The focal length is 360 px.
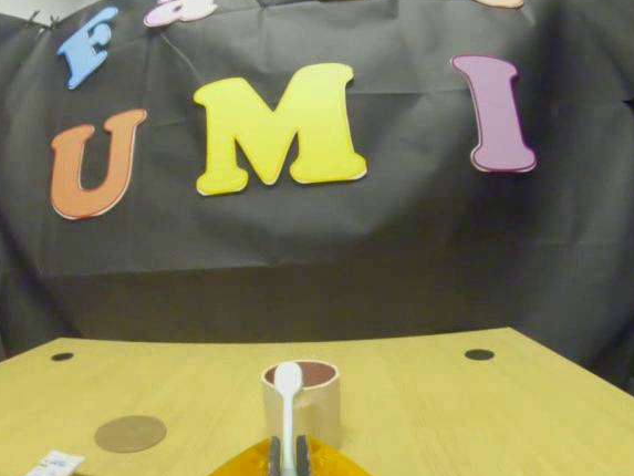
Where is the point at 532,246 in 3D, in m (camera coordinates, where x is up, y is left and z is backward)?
(-0.004, -0.458, -0.656)

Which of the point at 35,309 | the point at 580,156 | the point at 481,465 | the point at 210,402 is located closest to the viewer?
the point at 481,465

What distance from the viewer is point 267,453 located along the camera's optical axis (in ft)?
0.37

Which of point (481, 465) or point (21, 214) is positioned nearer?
point (481, 465)

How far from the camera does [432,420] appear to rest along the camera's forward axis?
13.64 inches

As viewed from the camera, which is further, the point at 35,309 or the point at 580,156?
the point at 35,309

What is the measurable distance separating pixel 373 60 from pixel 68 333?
1.07m

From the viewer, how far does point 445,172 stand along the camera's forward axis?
666mm

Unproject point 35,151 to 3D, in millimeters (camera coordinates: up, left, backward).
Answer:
(318, 775, -742)

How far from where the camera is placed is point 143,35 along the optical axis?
76.7cm

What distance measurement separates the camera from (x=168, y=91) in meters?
0.75

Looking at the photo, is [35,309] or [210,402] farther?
[35,309]

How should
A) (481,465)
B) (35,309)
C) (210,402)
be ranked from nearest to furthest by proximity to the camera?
(481,465) → (210,402) → (35,309)

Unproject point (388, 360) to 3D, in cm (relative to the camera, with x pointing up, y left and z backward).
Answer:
(-23.1, -12.5, -55.7)

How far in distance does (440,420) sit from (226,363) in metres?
0.38

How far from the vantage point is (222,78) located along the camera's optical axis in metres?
0.74

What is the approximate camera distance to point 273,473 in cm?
9.7

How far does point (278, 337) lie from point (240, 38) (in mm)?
818

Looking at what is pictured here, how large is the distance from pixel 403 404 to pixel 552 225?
548 mm

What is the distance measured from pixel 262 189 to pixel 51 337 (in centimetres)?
73.3

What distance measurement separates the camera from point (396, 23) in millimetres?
719

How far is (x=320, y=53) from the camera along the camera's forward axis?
730 millimetres

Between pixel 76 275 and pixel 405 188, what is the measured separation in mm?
779
